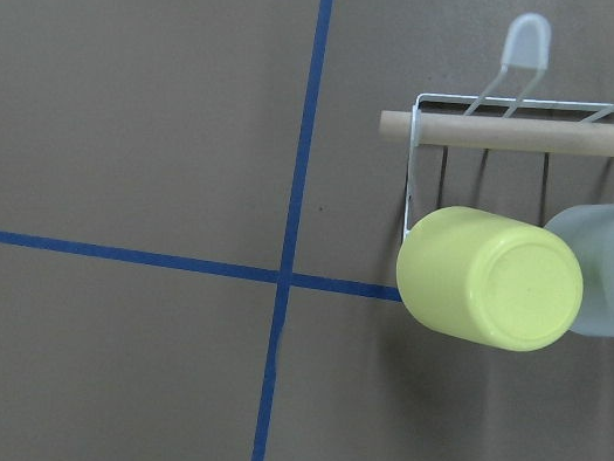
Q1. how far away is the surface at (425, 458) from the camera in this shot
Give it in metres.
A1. 0.391m.

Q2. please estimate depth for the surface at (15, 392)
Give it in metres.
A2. 0.458m.

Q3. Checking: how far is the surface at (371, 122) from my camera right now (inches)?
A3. 16.3in.

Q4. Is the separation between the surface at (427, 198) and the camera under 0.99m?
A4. Yes.

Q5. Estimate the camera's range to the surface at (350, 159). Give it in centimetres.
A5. 41.6cm.

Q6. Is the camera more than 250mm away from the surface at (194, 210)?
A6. Yes.

